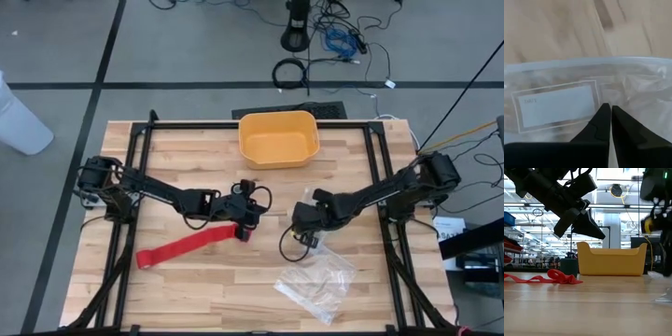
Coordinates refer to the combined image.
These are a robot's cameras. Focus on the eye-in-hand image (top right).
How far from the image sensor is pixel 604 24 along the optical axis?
0.123 m

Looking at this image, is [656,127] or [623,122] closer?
[623,122]

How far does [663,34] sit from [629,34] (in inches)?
1.20

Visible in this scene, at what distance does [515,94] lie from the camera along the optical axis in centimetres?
12.2

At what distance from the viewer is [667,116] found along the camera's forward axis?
12.9 cm

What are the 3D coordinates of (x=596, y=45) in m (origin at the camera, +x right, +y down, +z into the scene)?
(0.007, -0.032, 0.123)

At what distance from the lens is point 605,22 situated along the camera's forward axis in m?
0.123

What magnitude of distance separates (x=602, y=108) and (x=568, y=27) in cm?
7.0

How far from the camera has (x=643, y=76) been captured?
12.6 centimetres

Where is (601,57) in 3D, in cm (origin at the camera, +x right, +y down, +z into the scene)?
(1.1, -2.2, 12.4)

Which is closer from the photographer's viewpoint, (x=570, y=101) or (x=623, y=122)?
(x=623, y=122)

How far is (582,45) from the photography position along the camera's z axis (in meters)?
0.122

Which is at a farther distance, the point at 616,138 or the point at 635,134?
the point at 616,138

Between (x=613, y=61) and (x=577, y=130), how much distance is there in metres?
0.065

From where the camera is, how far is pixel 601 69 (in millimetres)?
124

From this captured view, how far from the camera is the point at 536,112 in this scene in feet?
0.401

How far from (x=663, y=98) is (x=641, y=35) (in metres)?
0.058
